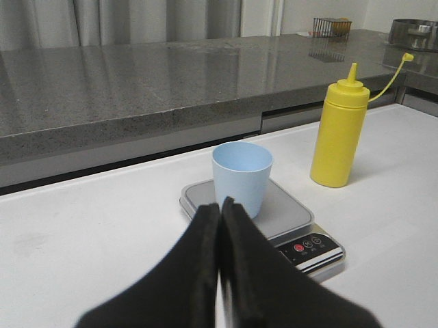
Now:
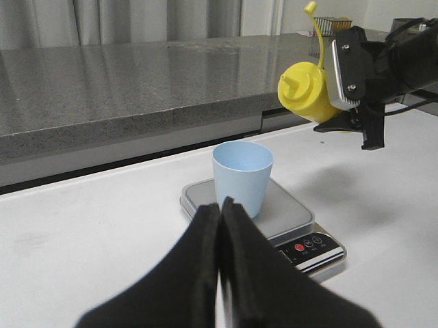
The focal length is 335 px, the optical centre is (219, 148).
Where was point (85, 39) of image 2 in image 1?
[85, 40]
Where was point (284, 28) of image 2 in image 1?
[284, 28]
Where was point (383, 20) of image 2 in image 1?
[383, 21]
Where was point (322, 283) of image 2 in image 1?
[322, 283]
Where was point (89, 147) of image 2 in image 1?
[90, 147]
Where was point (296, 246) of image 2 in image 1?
[296, 246]
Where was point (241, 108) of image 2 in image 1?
[240, 109]
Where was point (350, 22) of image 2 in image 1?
[350, 23]
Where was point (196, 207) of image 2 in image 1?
[195, 207]
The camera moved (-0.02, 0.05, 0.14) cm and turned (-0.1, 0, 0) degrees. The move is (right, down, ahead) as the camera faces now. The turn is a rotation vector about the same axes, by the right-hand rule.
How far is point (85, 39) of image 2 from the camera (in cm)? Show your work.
Same point in image 1: (85, 40)
Lens distortion: small
With the camera's turn undone = (85, 40) rotated by (0.1, 0, 0) degrees = (85, 39)
Parallax in x = 85 - 85 = 0 px, too small to triangulate
Depth ≈ 107.6 cm
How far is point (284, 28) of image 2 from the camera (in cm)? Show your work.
Same point in image 1: (284, 28)
Lens distortion: small
With the camera's turn undone = (284, 28) rotated by (0.1, 0, 0) degrees = (284, 27)
Parallax in y = 27 - 28 = -1 px, too small to triangulate
Depth ≈ 143.9 cm
